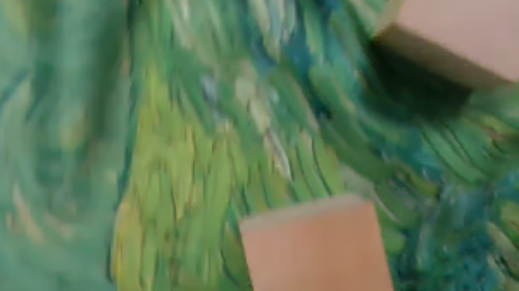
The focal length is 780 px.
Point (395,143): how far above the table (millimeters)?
around 18 mm

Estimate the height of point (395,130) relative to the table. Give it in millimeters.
around 16 mm

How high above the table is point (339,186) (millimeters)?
around 0 mm

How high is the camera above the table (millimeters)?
around 380 mm

